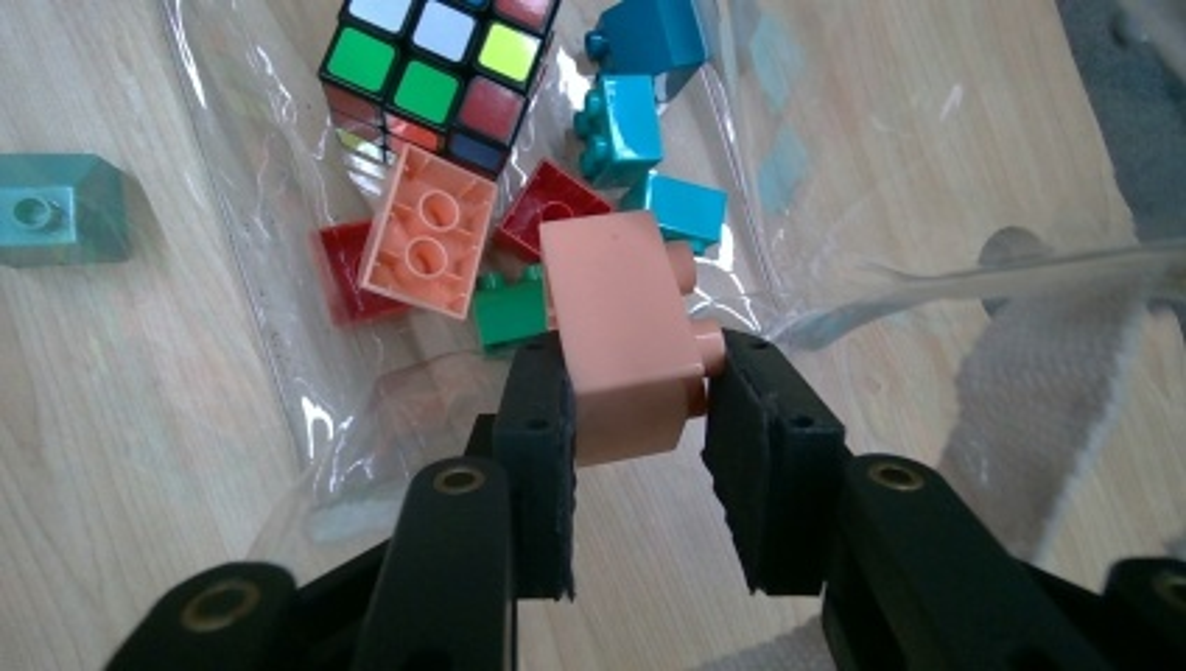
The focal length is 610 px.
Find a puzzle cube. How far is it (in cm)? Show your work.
Pixel: (434, 71)
Edges: (331, 43), (533, 90)
Apparent size = sqrt((533 - 331)**2 + (90 - 43)**2) = 207 px
True size ~ 5.6 cm
Depth = focal length * true size / apparent size = 610 * 5.6 / 207 = 16.5 cm
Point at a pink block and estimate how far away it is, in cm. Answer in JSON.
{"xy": [625, 336], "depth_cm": 9.4}
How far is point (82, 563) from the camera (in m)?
0.192
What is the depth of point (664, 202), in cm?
21.6
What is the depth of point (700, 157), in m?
0.254
